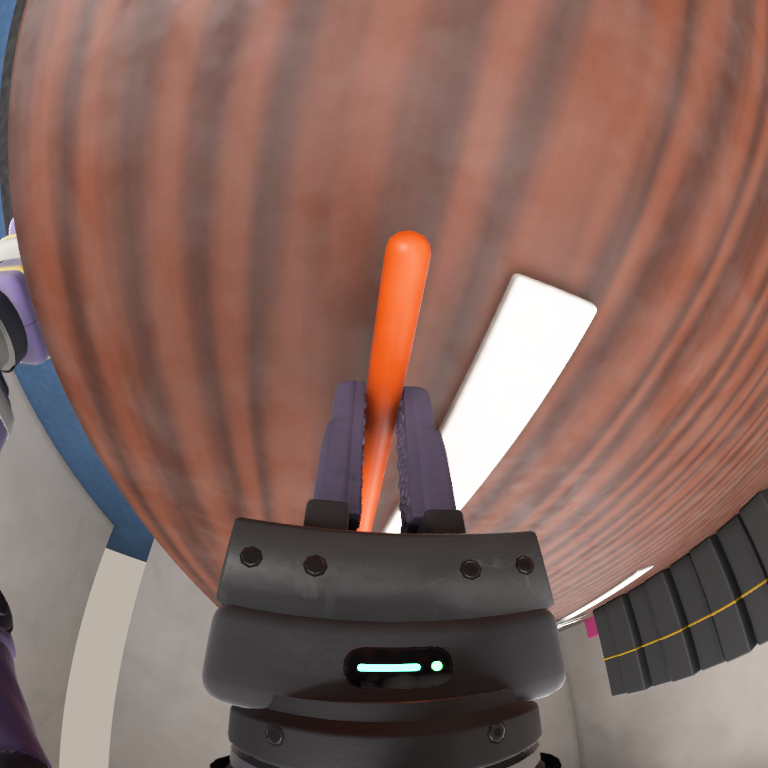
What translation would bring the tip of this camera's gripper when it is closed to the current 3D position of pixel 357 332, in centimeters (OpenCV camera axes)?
(-1.1, -3.0, 2.3)

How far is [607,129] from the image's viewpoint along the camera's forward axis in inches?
3.54

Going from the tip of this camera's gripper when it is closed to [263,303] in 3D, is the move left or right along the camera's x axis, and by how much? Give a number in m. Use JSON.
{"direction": "left", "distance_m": 0.053}

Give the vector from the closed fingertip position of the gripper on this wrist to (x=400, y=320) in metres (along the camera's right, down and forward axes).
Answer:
(0.006, -0.025, -0.033)

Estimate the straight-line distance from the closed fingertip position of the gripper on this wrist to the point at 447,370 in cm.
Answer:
5.2

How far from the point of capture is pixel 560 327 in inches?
5.66

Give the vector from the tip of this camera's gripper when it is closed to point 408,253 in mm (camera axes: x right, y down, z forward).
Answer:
(8, -41, -45)

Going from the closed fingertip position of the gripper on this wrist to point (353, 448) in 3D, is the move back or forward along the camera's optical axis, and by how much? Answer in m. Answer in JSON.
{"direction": "back", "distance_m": 0.032}

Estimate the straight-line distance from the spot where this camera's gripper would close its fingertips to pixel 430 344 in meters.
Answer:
0.044

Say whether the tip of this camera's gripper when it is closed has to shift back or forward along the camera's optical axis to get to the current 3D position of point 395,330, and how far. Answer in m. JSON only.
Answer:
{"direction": "back", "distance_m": 0.031}

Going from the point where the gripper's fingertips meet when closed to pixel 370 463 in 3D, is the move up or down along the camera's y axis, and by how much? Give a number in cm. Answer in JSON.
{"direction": "down", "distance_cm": 2.7}

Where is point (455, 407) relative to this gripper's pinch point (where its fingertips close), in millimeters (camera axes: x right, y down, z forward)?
(39, 6, 45)

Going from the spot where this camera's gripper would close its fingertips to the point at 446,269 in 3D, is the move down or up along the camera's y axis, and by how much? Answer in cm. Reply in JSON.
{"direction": "up", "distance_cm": 5.4}

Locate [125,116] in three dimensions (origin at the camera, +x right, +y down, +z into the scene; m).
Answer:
(-0.107, -0.111, 0.079)

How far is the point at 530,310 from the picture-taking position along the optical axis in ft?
0.454

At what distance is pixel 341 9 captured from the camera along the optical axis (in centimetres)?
6.5

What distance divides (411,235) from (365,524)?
145 mm

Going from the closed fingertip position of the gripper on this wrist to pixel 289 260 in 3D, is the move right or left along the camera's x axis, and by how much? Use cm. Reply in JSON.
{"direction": "left", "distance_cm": 3.8}
